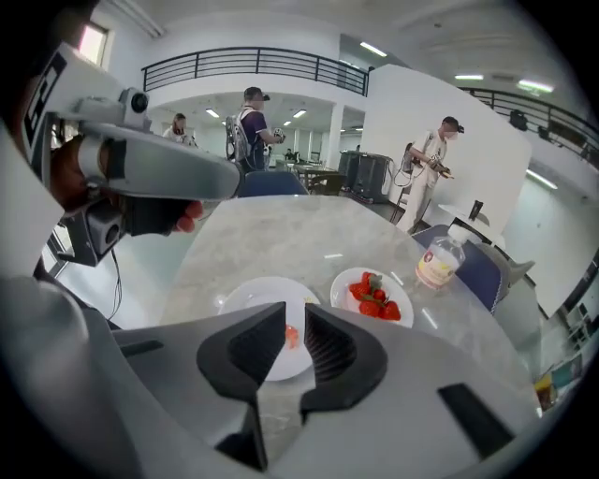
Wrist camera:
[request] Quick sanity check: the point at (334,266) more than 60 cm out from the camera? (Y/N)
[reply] N
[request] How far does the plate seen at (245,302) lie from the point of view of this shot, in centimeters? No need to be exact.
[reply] 21 cm
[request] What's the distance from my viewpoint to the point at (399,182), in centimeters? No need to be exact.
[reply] 264 cm
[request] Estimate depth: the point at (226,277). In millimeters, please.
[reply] 245 mm
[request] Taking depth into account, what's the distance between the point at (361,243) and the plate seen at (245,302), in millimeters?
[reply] 321 mm
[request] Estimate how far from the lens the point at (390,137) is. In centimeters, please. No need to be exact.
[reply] 252 cm
